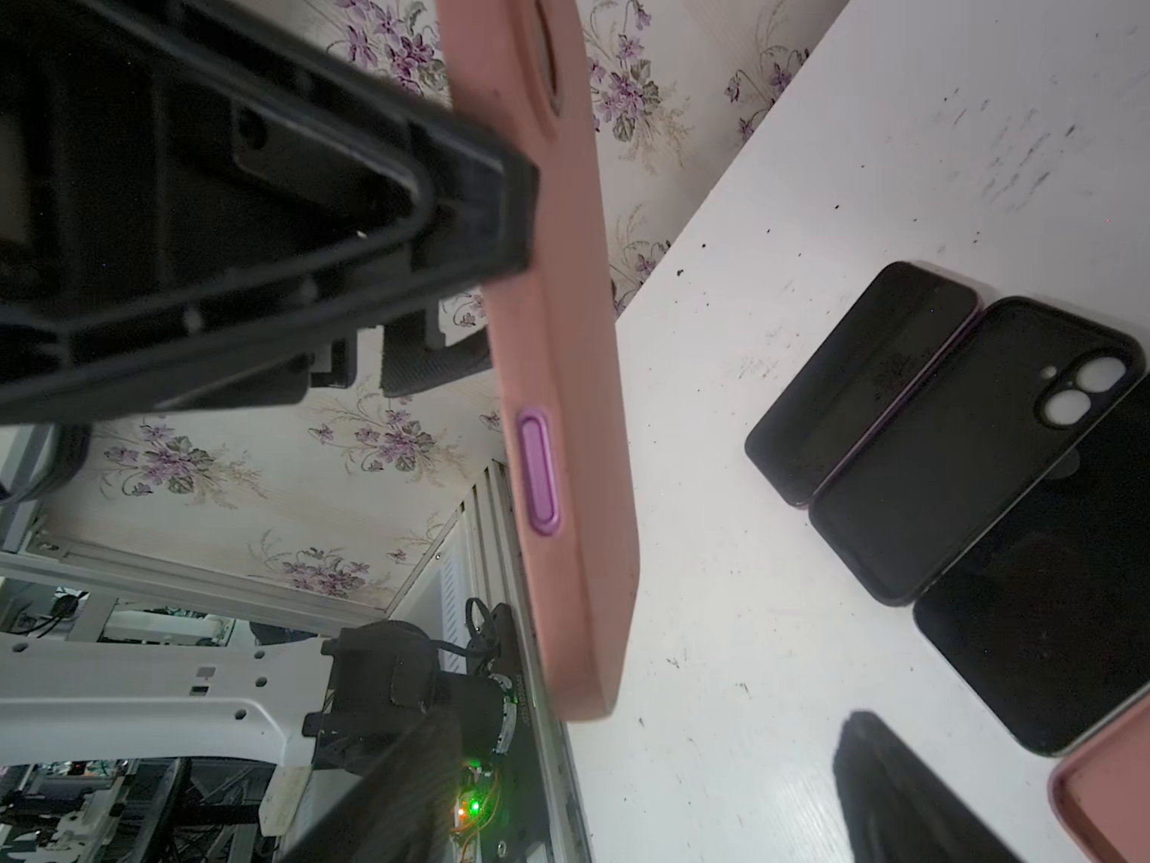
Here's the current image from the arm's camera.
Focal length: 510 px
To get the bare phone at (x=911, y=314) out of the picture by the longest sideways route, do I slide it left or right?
left
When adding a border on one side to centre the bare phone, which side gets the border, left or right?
right
